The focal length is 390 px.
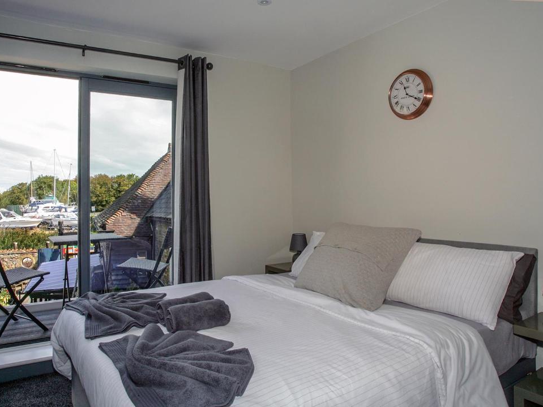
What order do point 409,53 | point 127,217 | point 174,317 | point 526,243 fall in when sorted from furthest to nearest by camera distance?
point 127,217, point 409,53, point 526,243, point 174,317

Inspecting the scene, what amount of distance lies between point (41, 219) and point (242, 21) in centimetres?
234

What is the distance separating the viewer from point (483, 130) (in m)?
2.46

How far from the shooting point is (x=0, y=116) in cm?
316

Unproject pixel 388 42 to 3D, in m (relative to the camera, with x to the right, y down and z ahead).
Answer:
(0.93, -1.29, 3.10)

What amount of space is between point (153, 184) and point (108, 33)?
1.33 meters

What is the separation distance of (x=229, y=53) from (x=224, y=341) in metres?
2.93

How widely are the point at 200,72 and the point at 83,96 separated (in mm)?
1025

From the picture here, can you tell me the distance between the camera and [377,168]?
3.21 metres

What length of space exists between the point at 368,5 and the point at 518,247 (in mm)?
1899

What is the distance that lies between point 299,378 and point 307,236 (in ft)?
8.85

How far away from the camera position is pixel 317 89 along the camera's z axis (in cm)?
385

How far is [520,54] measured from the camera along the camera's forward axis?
2265 mm

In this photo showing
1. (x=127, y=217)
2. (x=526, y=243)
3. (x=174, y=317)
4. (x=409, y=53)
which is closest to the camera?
(x=174, y=317)

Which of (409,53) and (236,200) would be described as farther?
(236,200)

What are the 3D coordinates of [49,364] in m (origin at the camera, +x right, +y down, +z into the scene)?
(-1.68, 1.22, 2.96)

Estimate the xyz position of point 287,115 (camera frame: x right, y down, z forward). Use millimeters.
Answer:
(179, -954, 4229)

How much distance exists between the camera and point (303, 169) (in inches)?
160

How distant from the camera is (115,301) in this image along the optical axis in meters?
2.17

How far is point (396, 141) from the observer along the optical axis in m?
3.05

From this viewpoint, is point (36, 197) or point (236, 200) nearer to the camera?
point (36, 197)

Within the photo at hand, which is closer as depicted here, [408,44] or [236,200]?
[408,44]

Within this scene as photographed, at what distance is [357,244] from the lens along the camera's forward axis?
2445 millimetres
